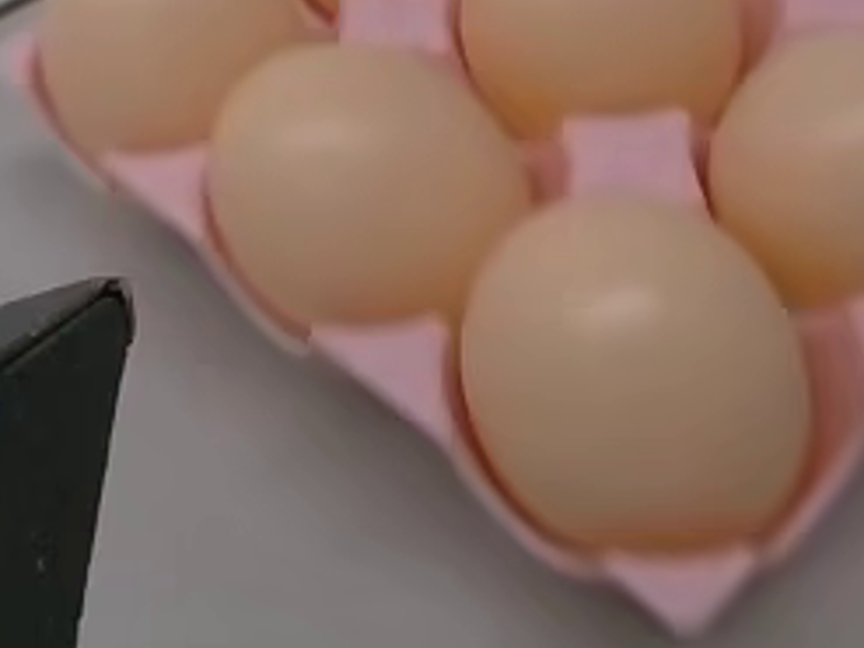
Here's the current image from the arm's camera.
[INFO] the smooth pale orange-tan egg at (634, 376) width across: 3.8 cm
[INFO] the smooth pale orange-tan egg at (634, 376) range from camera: 14.8 cm
